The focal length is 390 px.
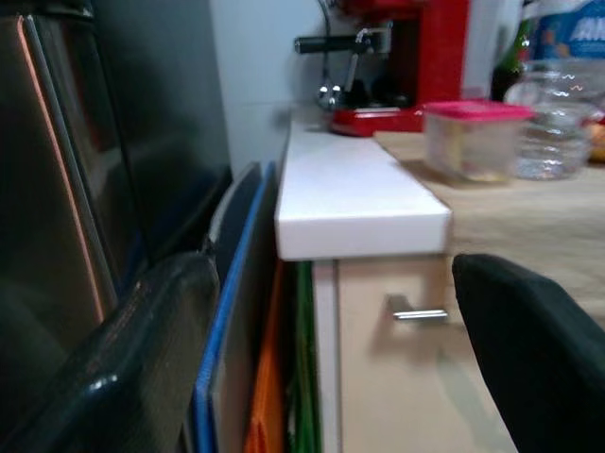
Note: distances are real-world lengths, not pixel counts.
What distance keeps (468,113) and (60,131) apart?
12.03 inches

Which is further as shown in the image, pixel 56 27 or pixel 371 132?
pixel 371 132

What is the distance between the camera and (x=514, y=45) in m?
0.709

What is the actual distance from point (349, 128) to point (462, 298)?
1.825ft

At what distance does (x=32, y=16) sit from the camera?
0.243m

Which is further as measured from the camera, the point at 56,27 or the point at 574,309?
the point at 56,27

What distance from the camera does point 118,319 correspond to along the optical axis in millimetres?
66

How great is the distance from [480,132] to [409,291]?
0.145 meters

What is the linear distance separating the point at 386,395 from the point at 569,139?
298 mm

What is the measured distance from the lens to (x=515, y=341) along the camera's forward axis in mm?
74

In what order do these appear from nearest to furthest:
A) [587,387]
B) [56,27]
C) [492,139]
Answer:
1. [587,387]
2. [56,27]
3. [492,139]

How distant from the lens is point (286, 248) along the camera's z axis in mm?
312

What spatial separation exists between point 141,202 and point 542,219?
349 millimetres

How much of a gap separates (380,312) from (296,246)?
0.348 ft

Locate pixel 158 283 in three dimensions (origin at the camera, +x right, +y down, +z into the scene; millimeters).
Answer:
(-29, 11, 75)

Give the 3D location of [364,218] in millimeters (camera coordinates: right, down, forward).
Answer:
(45, -6, 302)

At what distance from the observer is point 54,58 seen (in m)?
0.259

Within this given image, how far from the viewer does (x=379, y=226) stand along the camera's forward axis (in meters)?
0.303

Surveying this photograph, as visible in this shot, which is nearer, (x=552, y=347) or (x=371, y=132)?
(x=552, y=347)

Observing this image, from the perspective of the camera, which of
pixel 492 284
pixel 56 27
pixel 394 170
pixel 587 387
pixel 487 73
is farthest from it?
pixel 487 73

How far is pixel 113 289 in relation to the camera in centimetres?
32.5

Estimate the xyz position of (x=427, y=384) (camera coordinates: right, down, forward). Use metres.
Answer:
(0.123, 0.161, 0.391)

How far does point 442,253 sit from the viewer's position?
12.15 inches
